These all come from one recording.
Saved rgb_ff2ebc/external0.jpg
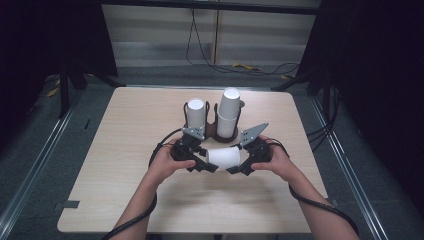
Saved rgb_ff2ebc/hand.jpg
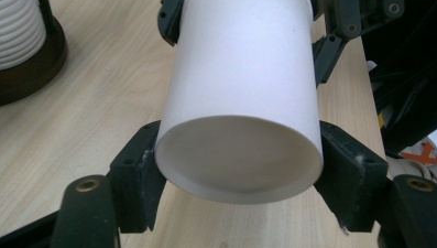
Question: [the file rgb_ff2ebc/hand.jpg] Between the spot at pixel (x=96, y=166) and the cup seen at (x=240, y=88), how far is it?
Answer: 5.1 inches

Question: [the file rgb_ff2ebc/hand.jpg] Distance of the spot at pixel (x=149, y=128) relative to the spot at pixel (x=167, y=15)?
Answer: 2.8 inches

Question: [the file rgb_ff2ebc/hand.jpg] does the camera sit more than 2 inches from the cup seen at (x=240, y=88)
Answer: Yep

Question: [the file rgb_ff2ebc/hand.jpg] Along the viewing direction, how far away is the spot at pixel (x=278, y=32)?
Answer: 3.0 inches

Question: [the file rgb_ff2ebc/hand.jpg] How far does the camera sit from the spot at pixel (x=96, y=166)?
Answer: 6.1 inches

